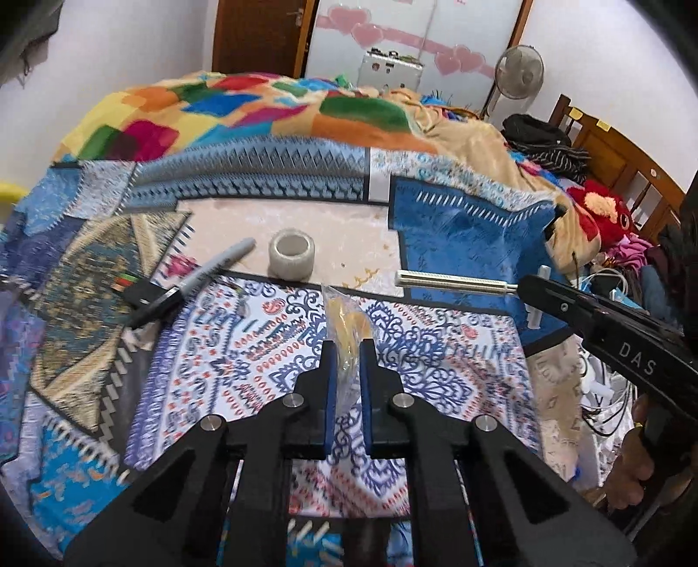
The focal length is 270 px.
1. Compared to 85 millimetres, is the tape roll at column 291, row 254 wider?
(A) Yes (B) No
B
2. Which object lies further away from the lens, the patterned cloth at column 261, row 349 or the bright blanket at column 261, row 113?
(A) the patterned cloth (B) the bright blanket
B
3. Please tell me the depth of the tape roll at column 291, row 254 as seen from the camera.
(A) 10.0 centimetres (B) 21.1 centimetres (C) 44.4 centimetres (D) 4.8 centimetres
B
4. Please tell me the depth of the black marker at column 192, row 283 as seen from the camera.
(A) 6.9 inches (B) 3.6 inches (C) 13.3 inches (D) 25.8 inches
A
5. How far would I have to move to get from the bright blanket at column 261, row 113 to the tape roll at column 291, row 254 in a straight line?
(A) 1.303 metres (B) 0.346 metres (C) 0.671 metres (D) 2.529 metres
B
